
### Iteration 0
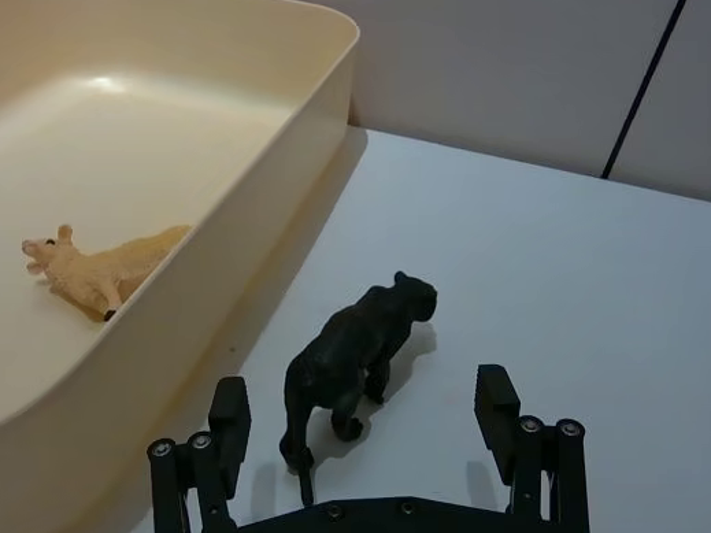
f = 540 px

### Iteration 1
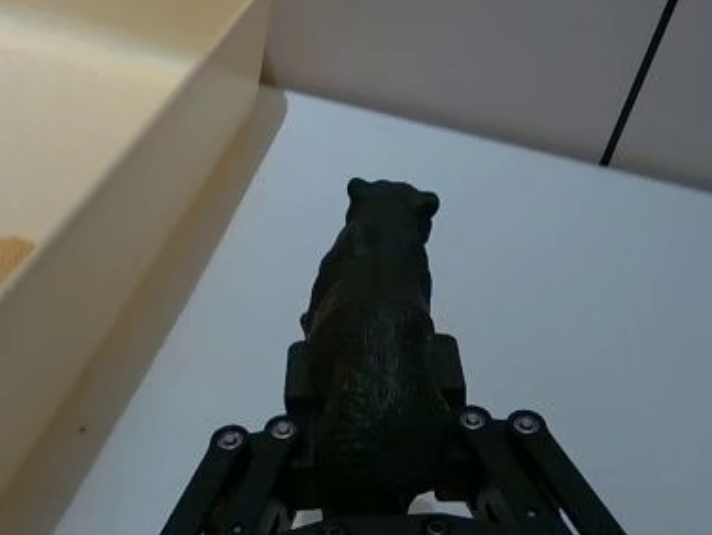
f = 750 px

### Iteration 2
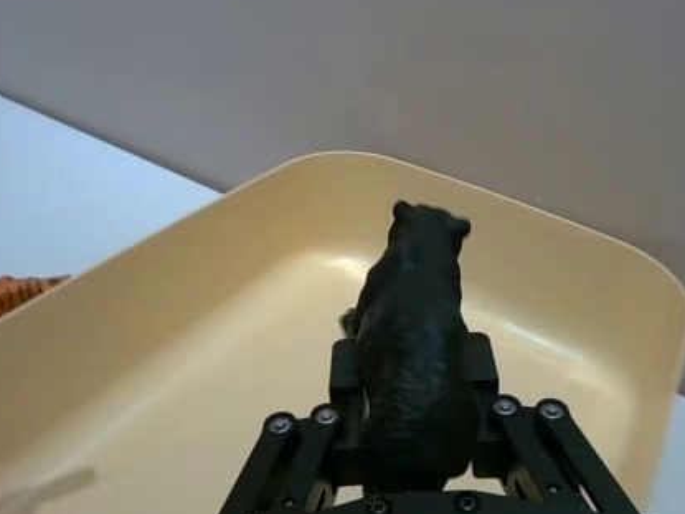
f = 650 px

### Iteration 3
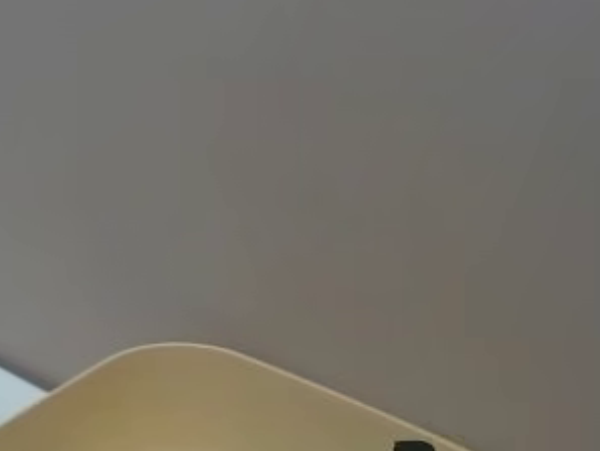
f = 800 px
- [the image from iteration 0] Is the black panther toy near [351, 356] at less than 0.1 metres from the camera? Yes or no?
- no
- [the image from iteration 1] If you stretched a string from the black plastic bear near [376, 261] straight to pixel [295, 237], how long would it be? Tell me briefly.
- Straight-line distance, the black plastic bear near [376, 261] to pixel [295, 237]: 0.150 metres.
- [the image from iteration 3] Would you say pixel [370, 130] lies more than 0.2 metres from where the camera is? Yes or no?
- yes
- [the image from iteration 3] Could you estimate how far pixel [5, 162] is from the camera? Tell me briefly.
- The estimated depth of pixel [5, 162] from the camera is 0.417 metres.
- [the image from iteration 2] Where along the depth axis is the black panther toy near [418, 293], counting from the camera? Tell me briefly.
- The black panther toy near [418, 293] has a depth from the camera of 0.160 metres.
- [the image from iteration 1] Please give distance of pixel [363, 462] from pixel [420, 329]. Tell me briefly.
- The segment joining pixel [363, 462] and pixel [420, 329] has a length of 0.030 metres.
